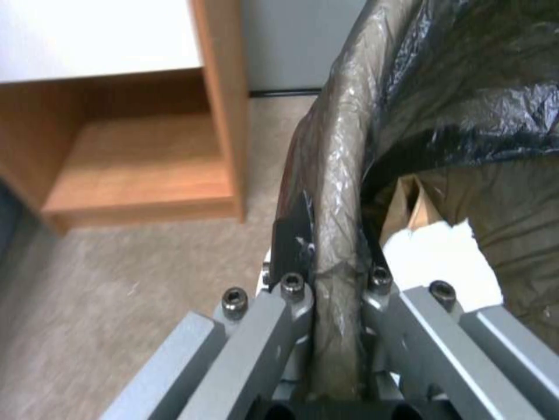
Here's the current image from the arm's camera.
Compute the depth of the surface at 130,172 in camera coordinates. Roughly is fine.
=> ~59 cm.
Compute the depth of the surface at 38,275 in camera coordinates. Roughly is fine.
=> ~56 cm.
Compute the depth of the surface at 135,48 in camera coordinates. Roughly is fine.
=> ~36 cm.
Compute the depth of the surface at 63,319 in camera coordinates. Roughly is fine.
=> ~52 cm.
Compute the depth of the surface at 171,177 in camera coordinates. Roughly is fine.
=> ~58 cm.
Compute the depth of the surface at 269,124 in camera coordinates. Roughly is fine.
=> ~74 cm.
